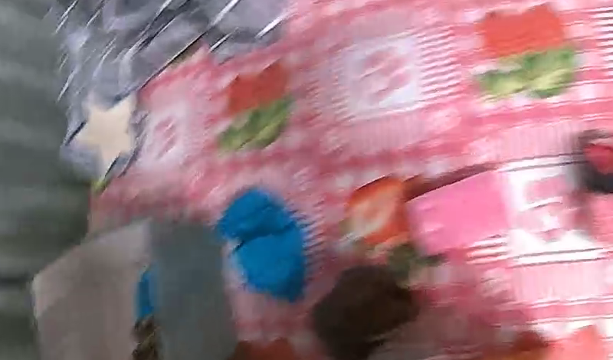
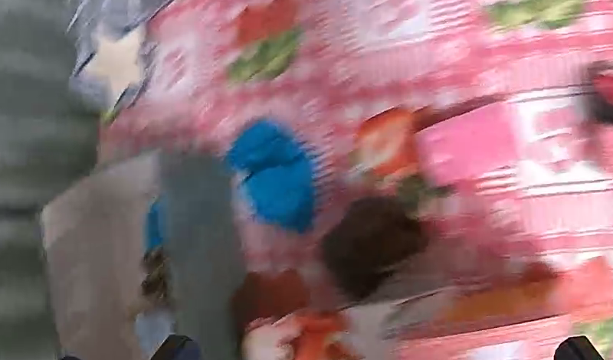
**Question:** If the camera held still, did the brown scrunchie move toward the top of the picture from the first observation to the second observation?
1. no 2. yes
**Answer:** 2

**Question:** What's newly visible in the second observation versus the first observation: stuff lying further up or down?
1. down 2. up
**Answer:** 1

